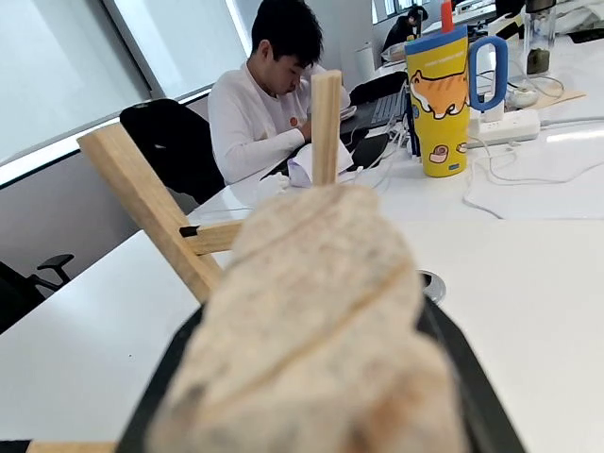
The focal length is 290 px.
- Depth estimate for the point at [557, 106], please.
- 55.5 cm
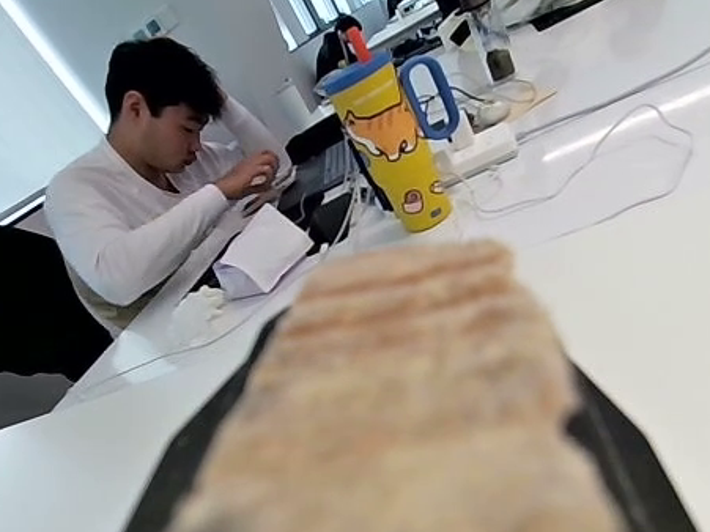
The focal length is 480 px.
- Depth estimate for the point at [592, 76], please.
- 73.7 cm
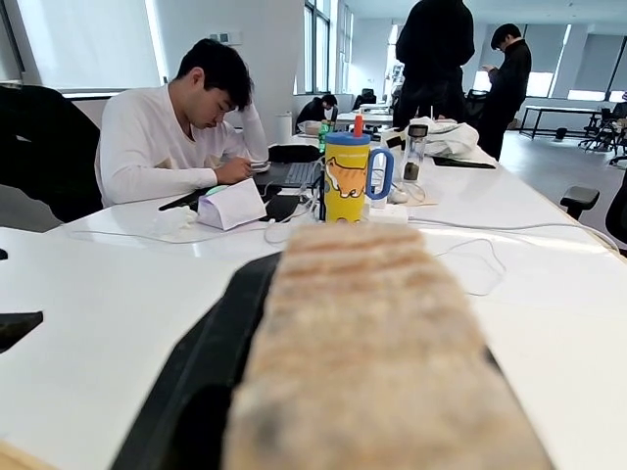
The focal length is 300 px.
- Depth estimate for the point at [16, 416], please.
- 27.3 cm
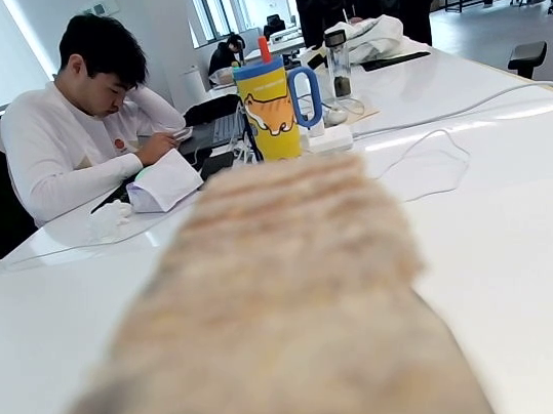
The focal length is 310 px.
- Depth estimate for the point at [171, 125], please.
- 122.4 cm
